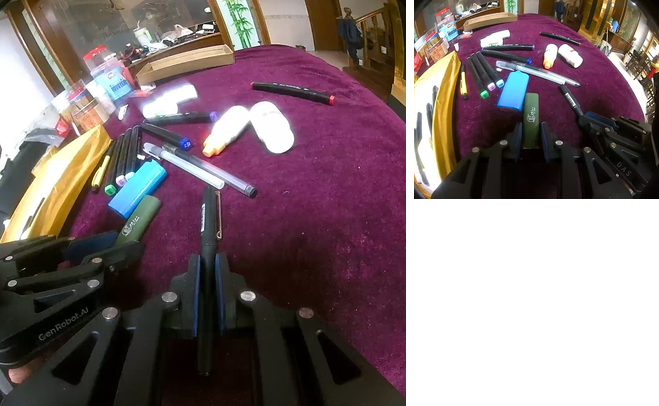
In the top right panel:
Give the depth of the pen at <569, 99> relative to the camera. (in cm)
The camera is 14.4 cm from the pen at <569, 99>.

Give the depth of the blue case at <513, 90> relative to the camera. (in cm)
The camera is 13.8 cm from the blue case at <513, 90>.

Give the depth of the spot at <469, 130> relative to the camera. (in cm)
The camera is 11.8 cm from the spot at <469, 130>.

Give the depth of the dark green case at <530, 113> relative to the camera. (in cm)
The camera is 12.6 cm from the dark green case at <530, 113>.

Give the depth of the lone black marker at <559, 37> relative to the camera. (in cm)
The camera is 25.7 cm from the lone black marker at <559, 37>.

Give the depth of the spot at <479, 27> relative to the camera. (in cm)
The camera is 34.1 cm from the spot at <479, 27>.

